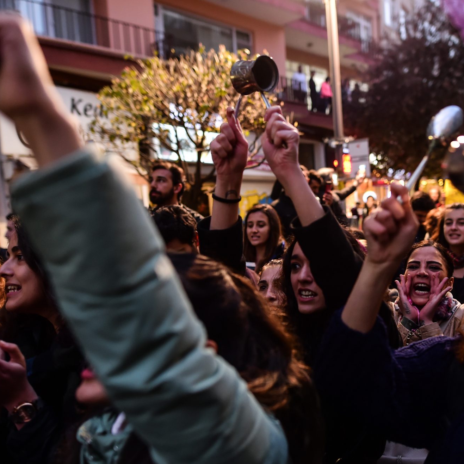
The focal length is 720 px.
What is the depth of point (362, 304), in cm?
116.7
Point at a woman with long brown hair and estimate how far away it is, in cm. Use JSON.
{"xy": [458, 242], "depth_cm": 289.1}
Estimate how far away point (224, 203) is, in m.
1.676
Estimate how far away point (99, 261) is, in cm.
78.7
